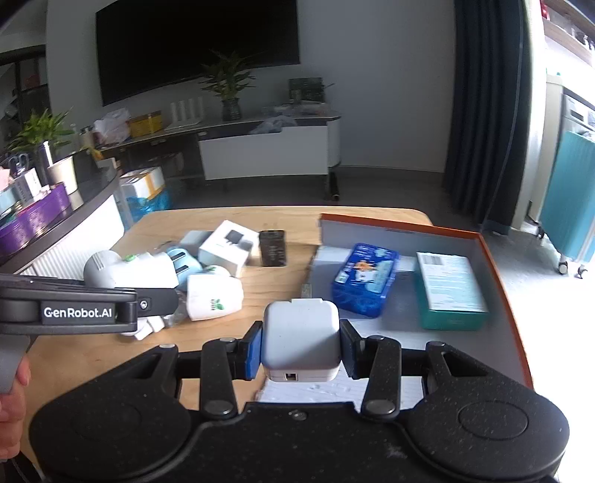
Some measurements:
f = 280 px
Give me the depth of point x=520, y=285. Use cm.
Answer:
82.2 centimetres
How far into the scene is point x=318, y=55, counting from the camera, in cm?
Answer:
121.9 centimetres
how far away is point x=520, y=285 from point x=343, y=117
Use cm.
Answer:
126.3 centimetres
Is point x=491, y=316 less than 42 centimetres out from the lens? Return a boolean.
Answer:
true
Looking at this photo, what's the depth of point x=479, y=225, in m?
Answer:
1.136 metres
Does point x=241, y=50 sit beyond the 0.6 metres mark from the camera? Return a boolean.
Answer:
true
